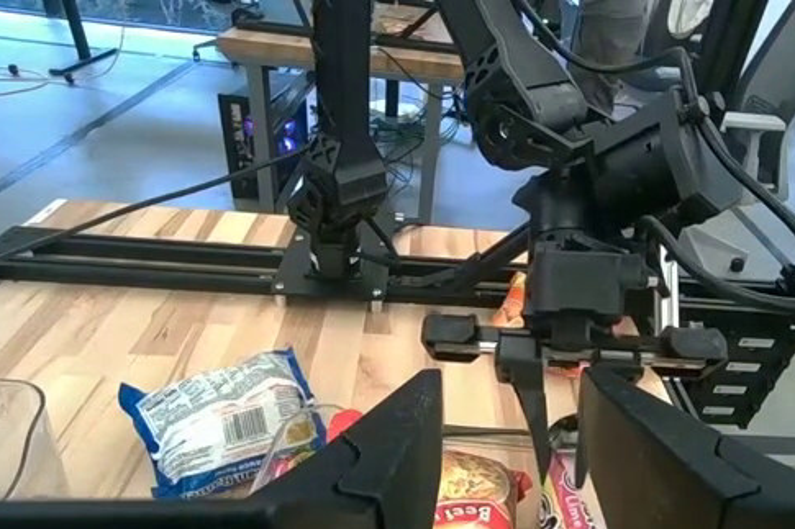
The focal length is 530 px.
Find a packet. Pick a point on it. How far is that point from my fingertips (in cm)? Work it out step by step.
Where the fingertips would meet: pixel (519, 392), depth ≈ 11.0 cm
Packet: pixel (207, 420), depth ≈ 40.0 cm
Forward = object depth - fingertip depth = 40.0 - 11.0 = 29.0 cm
Right of the fingertips ≈ -20.9 cm
Down from the fingertips ≈ 7.2 cm
Distance = √(forward² + right² + down²) = √(29.0² + (-20.9)² + 7.2²) = 36.5 cm
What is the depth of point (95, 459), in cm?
41.5
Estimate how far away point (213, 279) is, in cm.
59.8
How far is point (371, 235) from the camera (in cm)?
66.0
